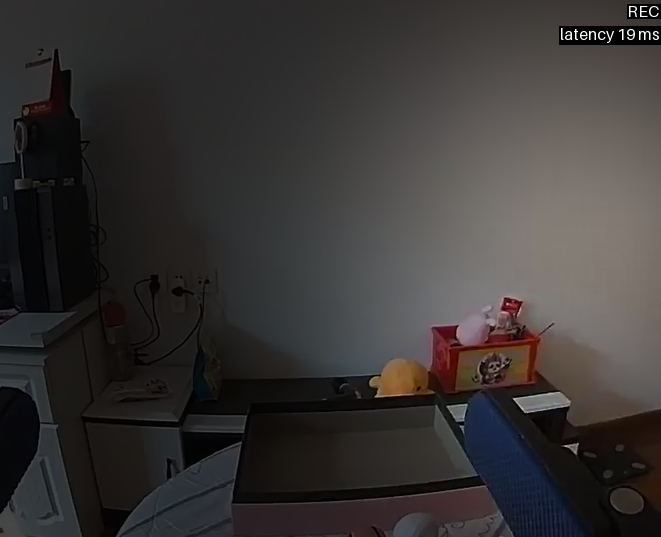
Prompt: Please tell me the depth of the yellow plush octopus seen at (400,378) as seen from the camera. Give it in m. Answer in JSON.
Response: {"estimate_m": 1.50}

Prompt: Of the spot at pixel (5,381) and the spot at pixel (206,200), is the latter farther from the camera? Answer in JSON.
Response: {"estimate": true}

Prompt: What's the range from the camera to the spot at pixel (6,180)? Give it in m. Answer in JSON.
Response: {"estimate_m": 1.44}

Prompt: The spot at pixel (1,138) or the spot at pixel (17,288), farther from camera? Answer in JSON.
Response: {"estimate": "spot at pixel (1,138)"}

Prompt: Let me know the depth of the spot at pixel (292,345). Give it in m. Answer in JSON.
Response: {"estimate_m": 1.76}

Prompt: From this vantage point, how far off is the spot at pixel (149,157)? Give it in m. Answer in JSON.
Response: {"estimate_m": 1.62}

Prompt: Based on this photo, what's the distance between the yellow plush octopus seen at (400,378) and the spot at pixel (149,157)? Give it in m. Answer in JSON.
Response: {"estimate_m": 1.08}

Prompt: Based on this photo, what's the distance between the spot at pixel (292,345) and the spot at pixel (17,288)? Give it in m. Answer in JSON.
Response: {"estimate_m": 0.92}

